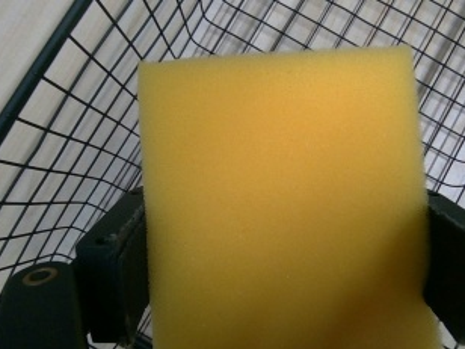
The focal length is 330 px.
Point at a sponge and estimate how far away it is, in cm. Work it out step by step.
Position in the image: (281, 212)
Opposite edges: (147, 219), (425, 203)
Span in the image = √((425 - 147)² + (219 - 203)²) = 278 px
Real span ≈ 6.9 cm
Depth = focal length × real span / span in the image = 330 × 6.9 / 278 = 8.2 cm
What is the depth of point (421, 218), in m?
0.081
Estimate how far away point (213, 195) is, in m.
0.079
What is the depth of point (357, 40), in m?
0.162
